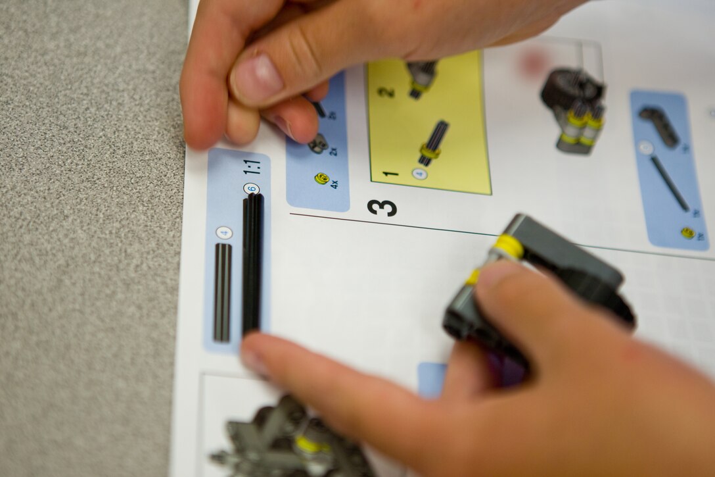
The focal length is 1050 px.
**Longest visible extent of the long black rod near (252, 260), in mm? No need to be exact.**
About 48 mm.

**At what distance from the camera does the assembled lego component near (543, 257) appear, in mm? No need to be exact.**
About 343 mm.

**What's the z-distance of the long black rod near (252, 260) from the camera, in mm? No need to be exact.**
About 353 mm.

